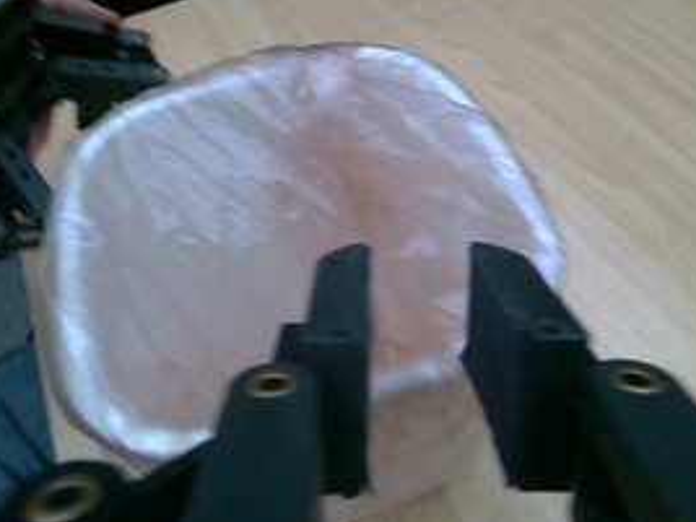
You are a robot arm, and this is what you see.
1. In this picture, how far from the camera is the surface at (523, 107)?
15.8 inches.
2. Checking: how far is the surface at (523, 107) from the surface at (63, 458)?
14.1 inches.
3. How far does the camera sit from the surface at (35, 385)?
14.6 inches.
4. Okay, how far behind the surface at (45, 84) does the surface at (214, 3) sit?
11.0 inches.
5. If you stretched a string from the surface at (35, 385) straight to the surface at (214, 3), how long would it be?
14.3 inches.
